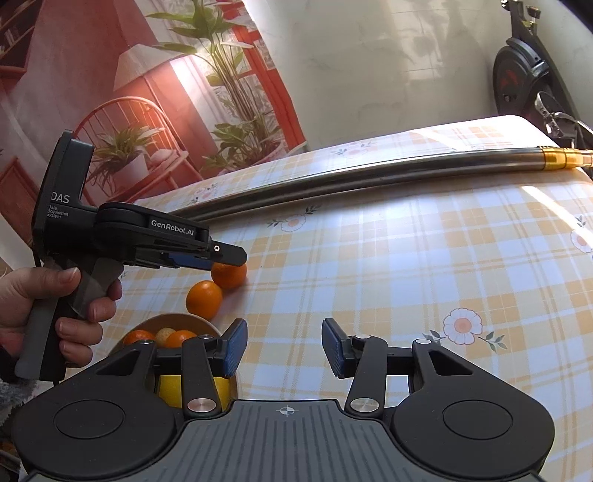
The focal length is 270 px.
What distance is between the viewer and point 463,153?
246 mm

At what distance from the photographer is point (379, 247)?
0.249 metres

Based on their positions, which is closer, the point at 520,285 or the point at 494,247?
the point at 520,285

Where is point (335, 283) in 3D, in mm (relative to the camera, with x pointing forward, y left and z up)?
(243, -46, -20)

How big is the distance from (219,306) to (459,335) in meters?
0.216

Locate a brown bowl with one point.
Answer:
(208, 324)

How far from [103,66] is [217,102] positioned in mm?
468

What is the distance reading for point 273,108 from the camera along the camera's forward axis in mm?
1026

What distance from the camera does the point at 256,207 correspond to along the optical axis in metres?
0.365

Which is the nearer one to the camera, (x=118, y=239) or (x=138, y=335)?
(x=118, y=239)

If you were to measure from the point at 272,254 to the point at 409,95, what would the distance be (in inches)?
49.51

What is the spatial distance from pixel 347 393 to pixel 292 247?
167mm

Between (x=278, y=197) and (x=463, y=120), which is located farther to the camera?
(x=463, y=120)

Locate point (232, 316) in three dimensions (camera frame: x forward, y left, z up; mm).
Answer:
(264, 49, -54)

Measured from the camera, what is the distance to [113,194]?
0.870 metres

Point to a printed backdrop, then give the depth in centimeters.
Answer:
(148, 93), 76.0 centimeters

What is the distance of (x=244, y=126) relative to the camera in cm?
101.1

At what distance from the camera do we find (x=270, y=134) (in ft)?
3.531

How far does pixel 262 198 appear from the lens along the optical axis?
0.354 m
